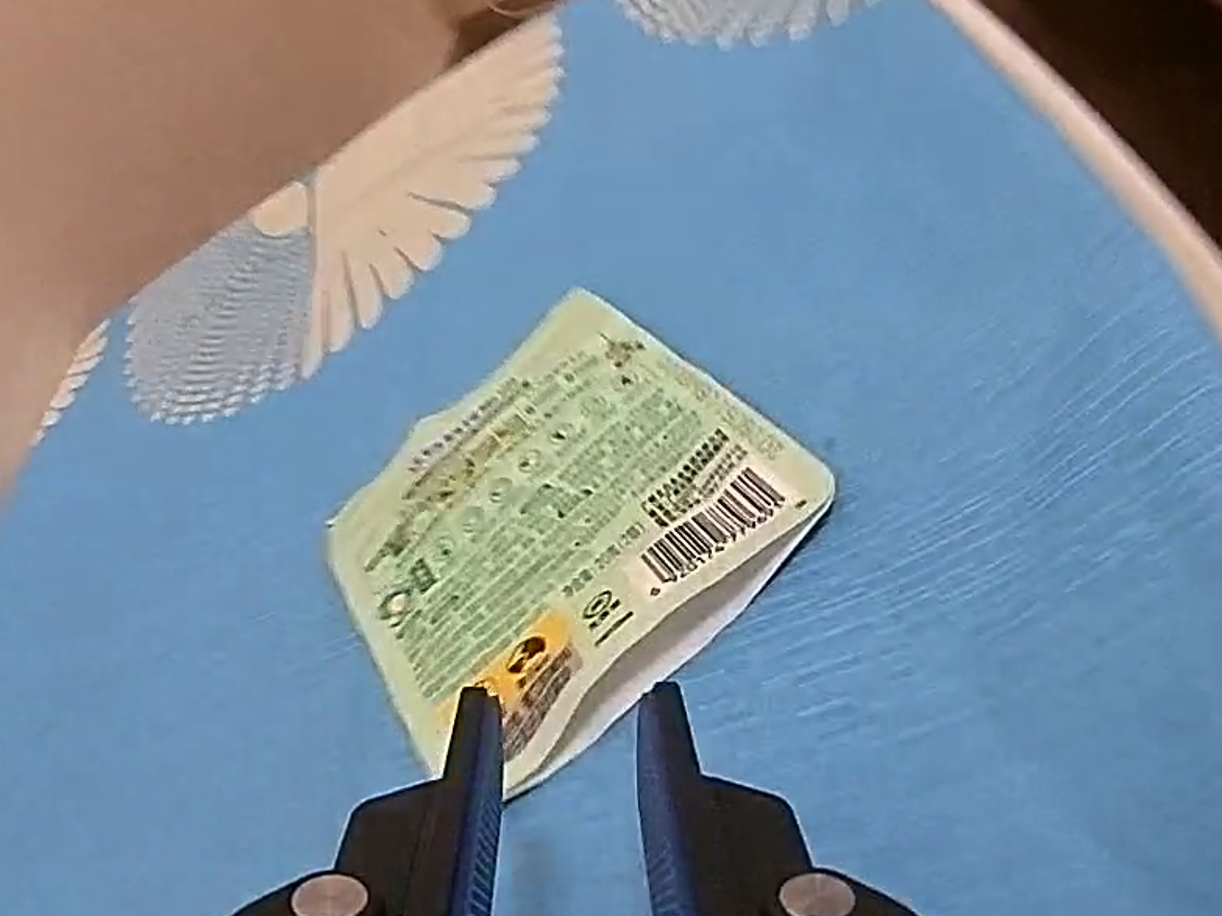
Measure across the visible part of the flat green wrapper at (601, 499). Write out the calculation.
True size ≈ 10.0 cm
Endpoints: (384, 689), (728, 389)
Apparent size = √((728 − 384)² + (689 − 389)²) = 456 px
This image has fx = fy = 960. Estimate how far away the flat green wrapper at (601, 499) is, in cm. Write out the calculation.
Distance = focal length × true size / apparent size = 960 × 10.0 / 456 = 21.1 cm
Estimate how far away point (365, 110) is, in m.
0.975
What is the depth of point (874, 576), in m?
0.158
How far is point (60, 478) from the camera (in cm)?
40.5
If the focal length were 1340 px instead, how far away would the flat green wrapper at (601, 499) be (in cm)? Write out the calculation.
Distance = focal length × true size / apparent size = 1340 × 10.0 / 456 = 29.4 cm
